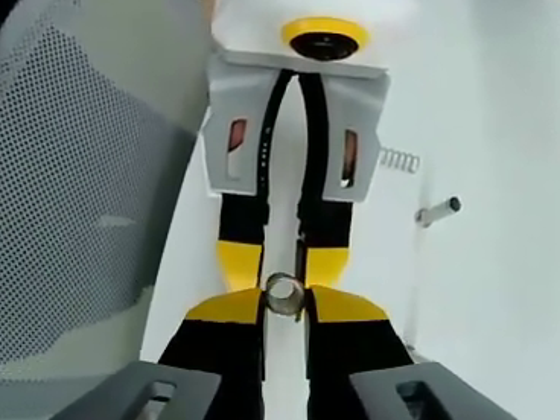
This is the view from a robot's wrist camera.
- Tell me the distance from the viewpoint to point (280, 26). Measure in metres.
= 0.083
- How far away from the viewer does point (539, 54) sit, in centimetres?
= 30.5
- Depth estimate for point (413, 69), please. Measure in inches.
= 11.6
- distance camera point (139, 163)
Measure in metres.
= 0.258
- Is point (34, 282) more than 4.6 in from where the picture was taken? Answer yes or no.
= yes
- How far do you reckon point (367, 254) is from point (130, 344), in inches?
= 9.0
